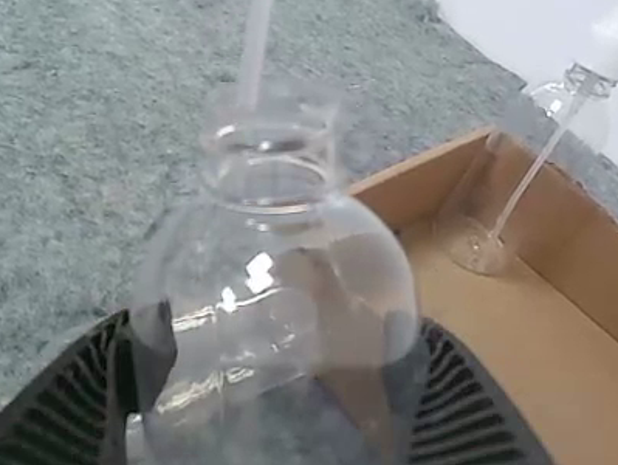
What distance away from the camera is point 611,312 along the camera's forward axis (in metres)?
0.348

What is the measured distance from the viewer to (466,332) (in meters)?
0.319

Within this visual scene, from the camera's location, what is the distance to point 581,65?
0.287 metres

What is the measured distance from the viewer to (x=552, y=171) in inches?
13.15

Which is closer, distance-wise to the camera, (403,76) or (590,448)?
(590,448)

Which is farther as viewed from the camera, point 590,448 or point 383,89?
point 383,89

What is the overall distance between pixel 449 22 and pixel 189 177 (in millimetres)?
331

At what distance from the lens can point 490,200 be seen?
13.56 inches

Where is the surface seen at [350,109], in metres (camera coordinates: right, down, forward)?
(0.025, -0.075, 0.422)

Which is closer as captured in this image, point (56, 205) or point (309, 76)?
point (56, 205)

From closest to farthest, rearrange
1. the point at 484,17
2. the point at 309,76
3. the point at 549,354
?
the point at 549,354 < the point at 309,76 < the point at 484,17

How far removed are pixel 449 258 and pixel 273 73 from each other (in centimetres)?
15.8

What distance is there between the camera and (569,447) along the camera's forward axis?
293mm

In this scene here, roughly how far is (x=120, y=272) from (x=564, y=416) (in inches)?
7.58

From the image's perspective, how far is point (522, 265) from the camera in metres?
0.367

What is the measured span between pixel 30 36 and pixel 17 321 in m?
0.182

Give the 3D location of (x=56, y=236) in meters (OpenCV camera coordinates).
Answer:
(-0.099, 0.002, 0.271)

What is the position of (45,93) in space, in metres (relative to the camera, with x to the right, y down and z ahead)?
(-0.127, -0.067, 0.328)

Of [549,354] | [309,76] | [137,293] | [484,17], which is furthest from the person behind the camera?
[484,17]

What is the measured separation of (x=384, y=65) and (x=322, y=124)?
109mm

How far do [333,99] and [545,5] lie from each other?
19.6 centimetres

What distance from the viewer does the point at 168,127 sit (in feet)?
1.126

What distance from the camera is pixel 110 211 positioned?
29.1 centimetres
